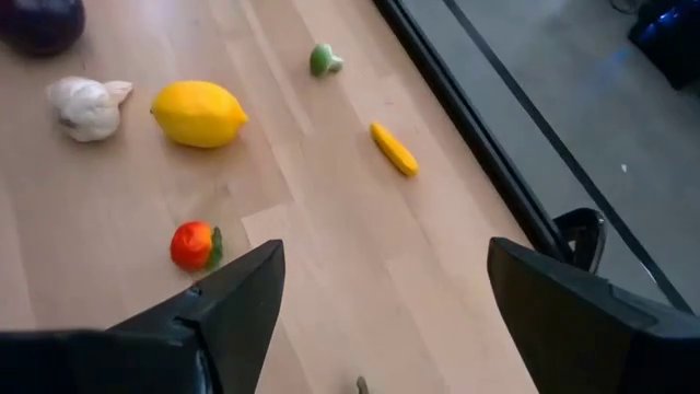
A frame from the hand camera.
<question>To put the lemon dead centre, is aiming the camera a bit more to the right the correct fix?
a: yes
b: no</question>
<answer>b</answer>
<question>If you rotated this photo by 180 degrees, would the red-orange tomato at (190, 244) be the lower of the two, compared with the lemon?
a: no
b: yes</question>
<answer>a</answer>
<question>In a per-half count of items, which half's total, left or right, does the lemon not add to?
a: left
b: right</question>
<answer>b</answer>
